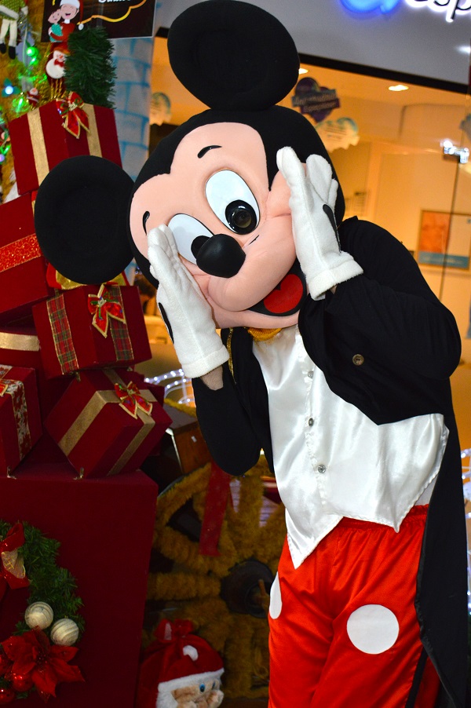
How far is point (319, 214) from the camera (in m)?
2.012
